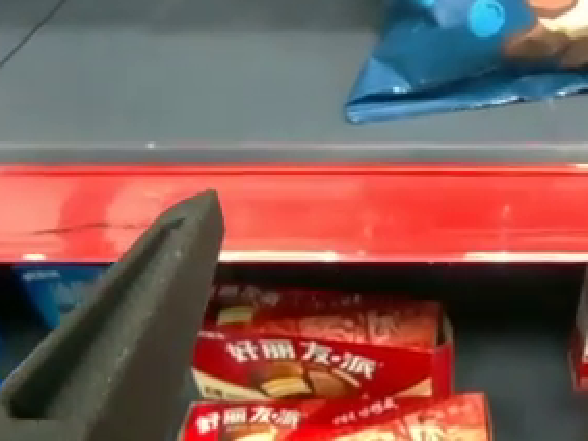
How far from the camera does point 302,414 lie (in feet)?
1.767

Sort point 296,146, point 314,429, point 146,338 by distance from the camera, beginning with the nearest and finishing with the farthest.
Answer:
point 146,338, point 296,146, point 314,429

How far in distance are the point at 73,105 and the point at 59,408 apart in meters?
0.276

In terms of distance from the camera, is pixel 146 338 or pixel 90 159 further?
pixel 90 159

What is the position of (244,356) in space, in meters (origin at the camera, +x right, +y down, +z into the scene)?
(-0.041, 0.122, 0.636)

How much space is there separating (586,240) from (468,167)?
0.058 meters

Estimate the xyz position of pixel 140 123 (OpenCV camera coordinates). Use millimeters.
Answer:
(-64, -42, 321)

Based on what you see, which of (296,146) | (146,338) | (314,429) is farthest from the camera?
(314,429)

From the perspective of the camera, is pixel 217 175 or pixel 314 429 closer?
pixel 217 175

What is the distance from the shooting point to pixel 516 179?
267mm

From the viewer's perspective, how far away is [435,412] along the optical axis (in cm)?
51.5

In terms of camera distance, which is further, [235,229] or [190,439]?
[190,439]

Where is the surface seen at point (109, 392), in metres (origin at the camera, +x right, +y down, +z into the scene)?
(-0.021, 0.020, 0.086)

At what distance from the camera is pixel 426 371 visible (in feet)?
1.914

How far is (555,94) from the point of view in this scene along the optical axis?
0.294 metres

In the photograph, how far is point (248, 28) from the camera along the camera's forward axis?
38.7 cm

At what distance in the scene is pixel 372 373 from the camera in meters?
0.605

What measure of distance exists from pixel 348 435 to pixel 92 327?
45.1 centimetres

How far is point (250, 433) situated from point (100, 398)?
471 mm

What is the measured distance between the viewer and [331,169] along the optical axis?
11.29 inches

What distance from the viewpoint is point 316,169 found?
0.288 meters

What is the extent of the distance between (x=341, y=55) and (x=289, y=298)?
0.312 m

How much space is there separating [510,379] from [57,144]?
0.490 metres
